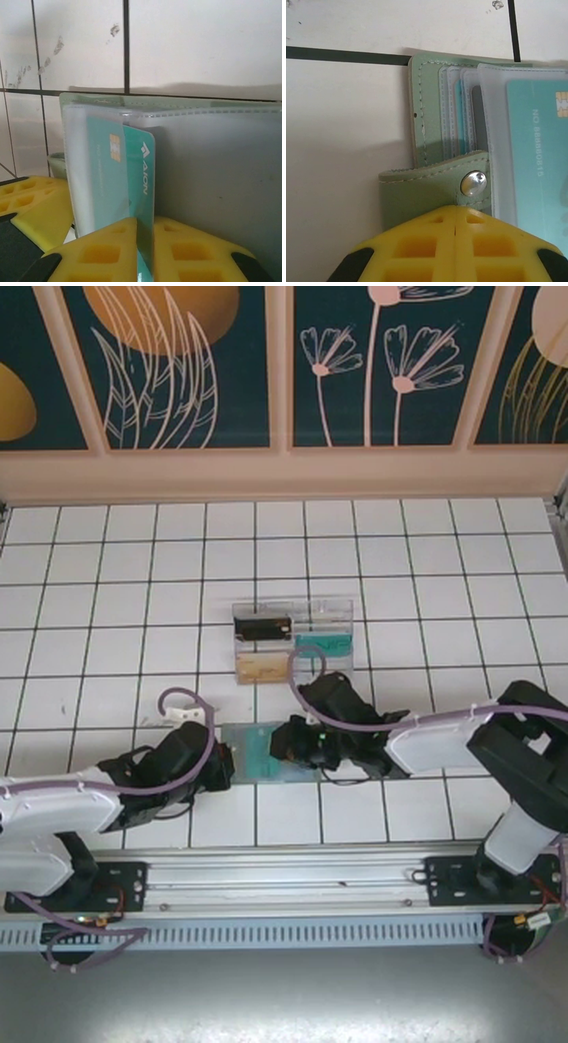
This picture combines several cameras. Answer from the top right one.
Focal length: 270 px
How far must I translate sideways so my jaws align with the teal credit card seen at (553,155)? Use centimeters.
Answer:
right by 4.0 cm
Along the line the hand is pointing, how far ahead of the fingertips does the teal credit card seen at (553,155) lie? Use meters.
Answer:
0.023 m
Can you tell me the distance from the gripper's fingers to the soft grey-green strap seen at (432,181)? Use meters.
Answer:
0.019 m
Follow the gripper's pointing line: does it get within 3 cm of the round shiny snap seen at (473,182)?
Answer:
yes
